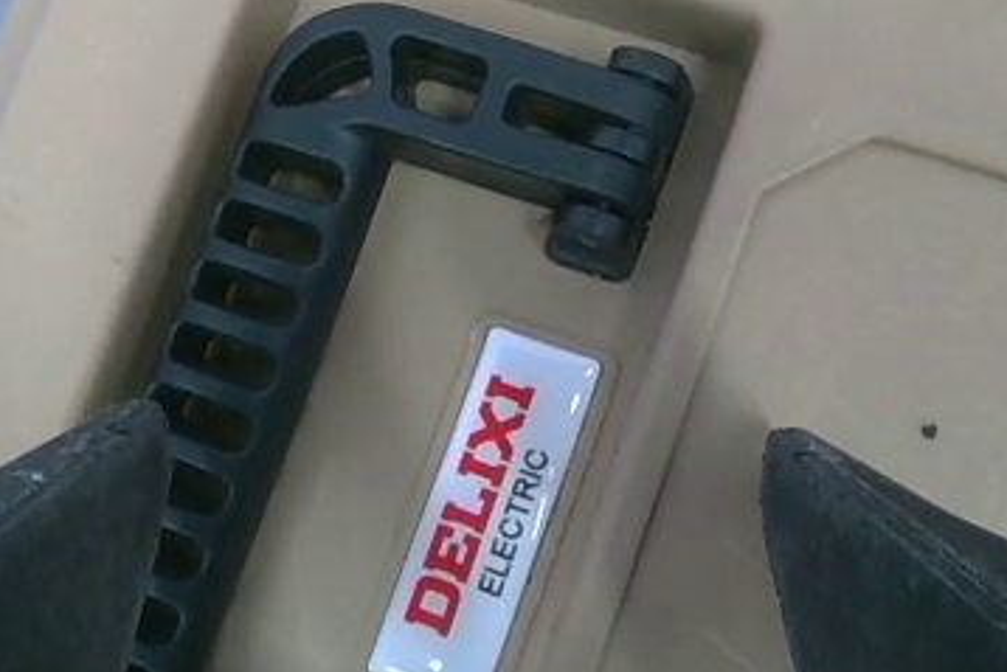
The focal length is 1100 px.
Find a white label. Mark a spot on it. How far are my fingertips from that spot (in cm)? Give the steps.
Where the fingertips would meet: pixel (458, 439), depth ≈ 14.9 cm
White label: pixel (451, 617), depth ≈ 17.2 cm
Forward = object depth - fingertip depth = 17.2 - 14.9 = 2.3 cm
Right of the fingertips ≈ -0.1 cm
Down from the fingertips ≈ 3.1 cm
Straight-line distance = √(forward² + right² + down²) = √(2.3² + (-0.1)² + 3.1²) = 3.9 cm
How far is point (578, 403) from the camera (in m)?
0.174
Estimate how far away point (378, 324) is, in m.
0.182
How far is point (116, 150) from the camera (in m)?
0.173
